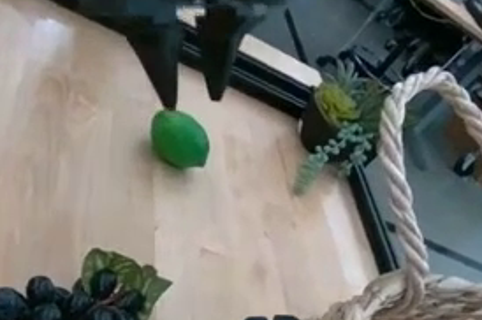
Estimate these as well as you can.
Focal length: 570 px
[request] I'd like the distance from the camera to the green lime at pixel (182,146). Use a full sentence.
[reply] From the lens, the green lime at pixel (182,146) is about 55.4cm away.
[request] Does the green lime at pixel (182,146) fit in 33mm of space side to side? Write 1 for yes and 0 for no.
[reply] 0
